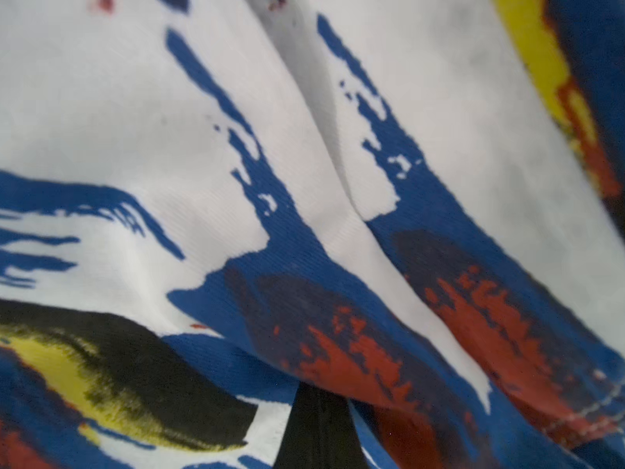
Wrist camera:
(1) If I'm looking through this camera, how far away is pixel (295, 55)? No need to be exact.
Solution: Pixel (295, 55) sits about 0.06 m away.
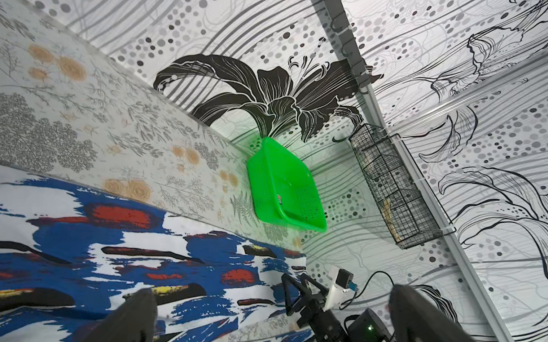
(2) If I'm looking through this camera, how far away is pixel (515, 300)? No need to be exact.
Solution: Pixel (515, 300) sits about 0.66 m away.
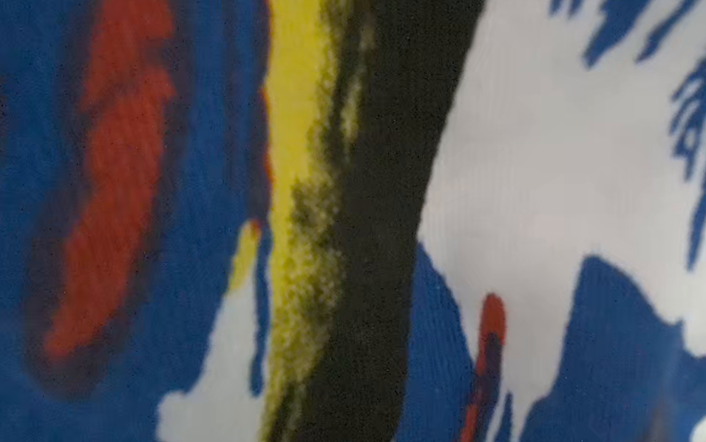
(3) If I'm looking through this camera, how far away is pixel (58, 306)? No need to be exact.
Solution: Pixel (58, 306) sits about 0.08 m away.
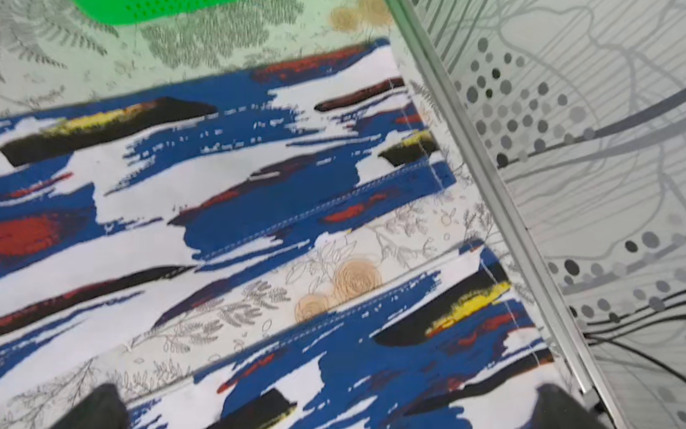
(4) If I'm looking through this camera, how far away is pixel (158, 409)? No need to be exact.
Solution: Pixel (158, 409) sits about 0.28 m away.
